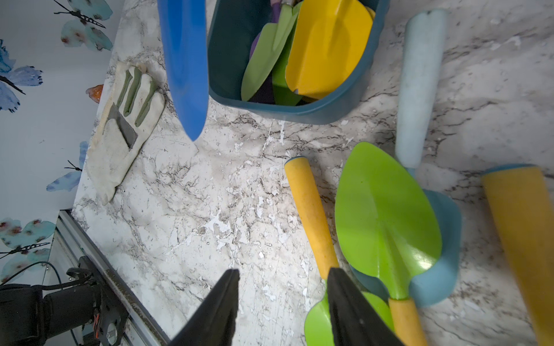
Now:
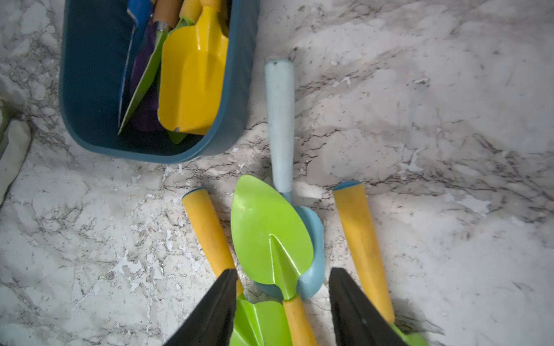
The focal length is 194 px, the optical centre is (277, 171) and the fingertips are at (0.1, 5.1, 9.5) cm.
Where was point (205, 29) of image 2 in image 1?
out of view
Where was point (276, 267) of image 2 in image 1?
[384, 257]
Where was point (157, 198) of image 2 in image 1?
[254, 165]
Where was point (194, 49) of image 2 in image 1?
[324, 14]
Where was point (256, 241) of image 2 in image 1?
[363, 221]
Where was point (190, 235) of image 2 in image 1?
[281, 205]
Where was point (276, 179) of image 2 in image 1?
[401, 152]
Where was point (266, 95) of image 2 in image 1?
[405, 54]
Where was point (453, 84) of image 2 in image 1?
out of view
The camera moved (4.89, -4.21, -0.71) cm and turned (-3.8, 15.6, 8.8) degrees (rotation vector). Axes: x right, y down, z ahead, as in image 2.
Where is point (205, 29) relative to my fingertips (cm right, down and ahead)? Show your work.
Match in image 1: out of view, so can't triangulate
Estimated depth ≈ 16.8 cm
Right of the camera ≈ -6.3 cm
Down from the camera ≈ -11.5 cm
Offset = (right, down, depth) - fingertips = (-6.3, -11.5, 16.8) - (0.1, 5.1, 9.5) = (-6.4, -16.6, 7.3) cm
Would closing now pinch that exact spot? no
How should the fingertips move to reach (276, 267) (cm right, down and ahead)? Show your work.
Match in image 1: (384, 257)
Lens distortion: small
Corrected for the turn = (384, 257) rotated by (3.8, -15.6, -8.8) degrees = (330, 223)
Shift in x = 330 - 276 = 54 px
Pixels from centre = 330 - 277 = 53 px
Depth = (focal length * move right - pixels from centre * move ahead) / shift = (194 * 4.89 - 53 * (-0.71)) / 54 = (948.66 - (-37.63)) / 54 = 986.29 / 54 = 18.3 cm
Right of the camera ≈ -0.1 cm
Down from the camera ≈ 8.4 cm
Offset = (right, down, depth) - fingertips = (-0.1, 8.4, 18.3) - (0.1, 5.1, 9.5) = (-0.2, 3.3, 8.8) cm
Would closing now pinch that exact spot? no
